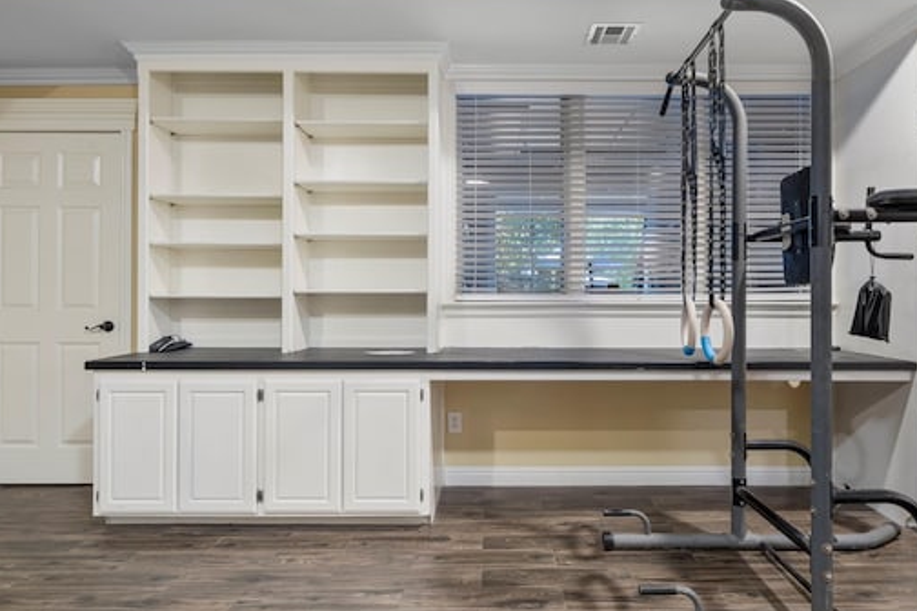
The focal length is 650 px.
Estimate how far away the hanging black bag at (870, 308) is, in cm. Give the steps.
Edges: (875, 277), (863, 338)
Physical size ≈ 26.7 cm
Size in the image = √((875 − 863)² + (338 − 277)²) = 62 px
Depth = focal length × physical size ÷ size in the image = 650 × 26.7 ÷ 62 = 279.9 cm
